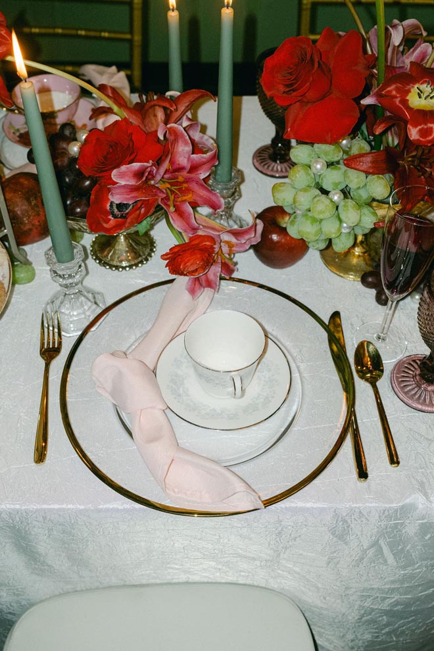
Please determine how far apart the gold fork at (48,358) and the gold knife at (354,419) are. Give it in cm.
37.2
